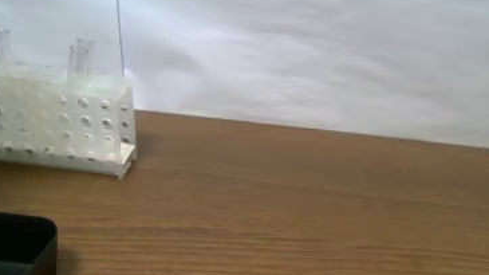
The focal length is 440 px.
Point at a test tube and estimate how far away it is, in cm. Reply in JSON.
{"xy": [0, 43], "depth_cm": 57.6}
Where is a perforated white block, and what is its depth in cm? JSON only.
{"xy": [34, 118], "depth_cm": 44.7}
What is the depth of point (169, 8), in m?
0.56
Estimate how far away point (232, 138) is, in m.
0.59
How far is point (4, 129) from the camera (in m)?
0.46
